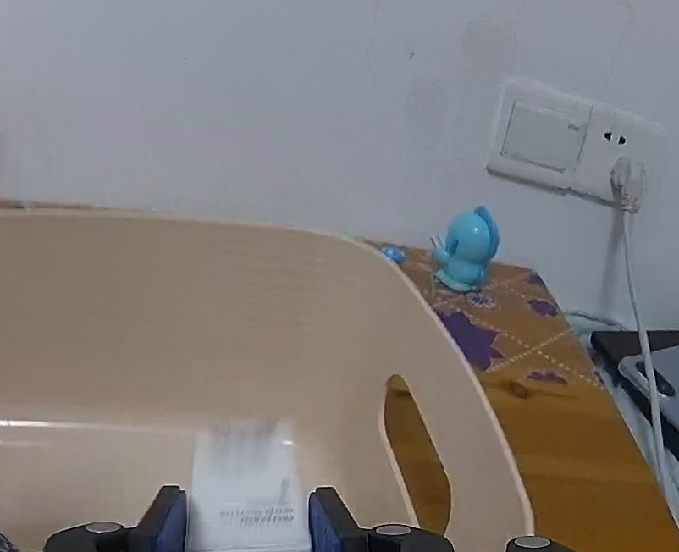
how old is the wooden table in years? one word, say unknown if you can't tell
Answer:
Unknown
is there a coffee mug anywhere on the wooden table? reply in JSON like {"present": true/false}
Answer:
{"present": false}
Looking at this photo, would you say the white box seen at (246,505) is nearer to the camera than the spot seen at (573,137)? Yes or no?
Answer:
Yes
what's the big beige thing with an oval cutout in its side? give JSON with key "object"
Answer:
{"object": "plastic bin"}
